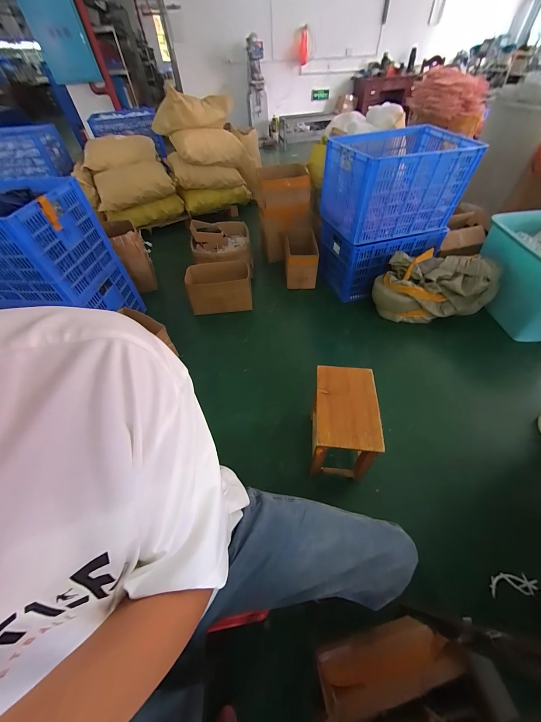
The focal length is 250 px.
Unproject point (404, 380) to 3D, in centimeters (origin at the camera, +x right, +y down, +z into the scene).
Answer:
(73.6, 10.4, 140.0)

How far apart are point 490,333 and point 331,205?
1.146 meters

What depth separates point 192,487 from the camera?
23.8 cm

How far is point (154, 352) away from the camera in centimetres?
18.7

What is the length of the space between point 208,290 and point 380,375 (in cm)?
112.0

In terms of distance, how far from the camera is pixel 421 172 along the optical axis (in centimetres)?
121.9

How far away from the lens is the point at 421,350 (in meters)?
1.446

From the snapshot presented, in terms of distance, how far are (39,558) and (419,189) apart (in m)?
1.736

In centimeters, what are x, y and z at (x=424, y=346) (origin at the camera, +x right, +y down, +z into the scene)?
(87.5, -8.3, 145.0)

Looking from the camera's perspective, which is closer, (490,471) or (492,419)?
(490,471)

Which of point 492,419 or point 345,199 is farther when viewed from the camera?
point 345,199

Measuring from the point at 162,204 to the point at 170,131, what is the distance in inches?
19.44

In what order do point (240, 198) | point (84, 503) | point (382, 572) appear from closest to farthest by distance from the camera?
point (84, 503) → point (382, 572) → point (240, 198)

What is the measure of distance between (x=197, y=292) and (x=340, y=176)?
99.1 cm

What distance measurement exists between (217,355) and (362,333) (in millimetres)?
882

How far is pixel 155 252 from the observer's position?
193.6 cm

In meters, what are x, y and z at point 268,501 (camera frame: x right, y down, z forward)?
(-0.003, 0.283, 0.514)

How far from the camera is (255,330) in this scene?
1560 millimetres

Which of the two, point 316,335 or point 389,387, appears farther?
point 316,335

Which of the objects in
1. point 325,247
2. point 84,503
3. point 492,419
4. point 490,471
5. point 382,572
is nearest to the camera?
point 84,503

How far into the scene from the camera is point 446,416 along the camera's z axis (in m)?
1.240

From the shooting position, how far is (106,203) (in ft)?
6.511

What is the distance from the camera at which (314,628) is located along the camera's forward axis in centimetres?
76.5
